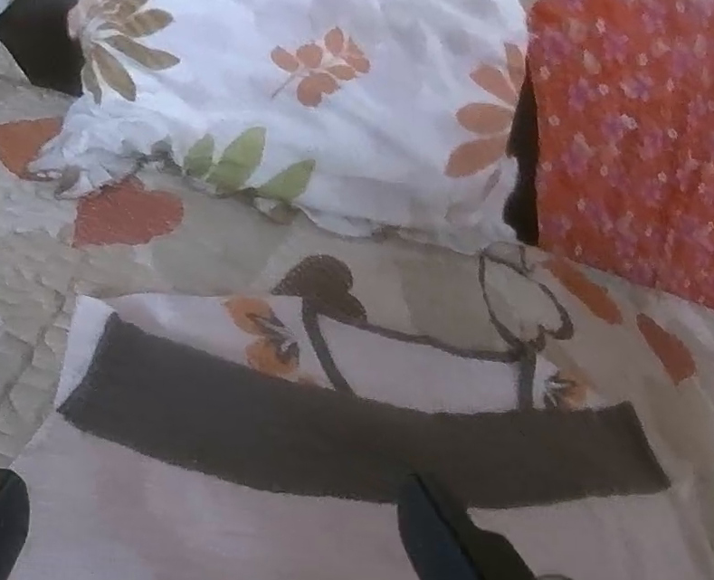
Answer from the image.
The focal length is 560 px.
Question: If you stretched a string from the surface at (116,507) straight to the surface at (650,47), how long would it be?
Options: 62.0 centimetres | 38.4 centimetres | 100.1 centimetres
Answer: 62.0 centimetres

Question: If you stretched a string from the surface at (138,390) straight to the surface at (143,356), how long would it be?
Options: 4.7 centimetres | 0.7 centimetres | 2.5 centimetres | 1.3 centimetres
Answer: 2.5 centimetres

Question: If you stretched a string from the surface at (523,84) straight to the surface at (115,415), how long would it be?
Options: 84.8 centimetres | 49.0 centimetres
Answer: 49.0 centimetres

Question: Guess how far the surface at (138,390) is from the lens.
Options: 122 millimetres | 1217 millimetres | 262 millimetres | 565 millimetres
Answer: 262 millimetres

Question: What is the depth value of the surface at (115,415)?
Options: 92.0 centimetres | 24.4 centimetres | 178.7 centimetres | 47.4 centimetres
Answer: 24.4 centimetres

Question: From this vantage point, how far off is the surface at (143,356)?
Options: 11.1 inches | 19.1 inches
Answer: 11.1 inches

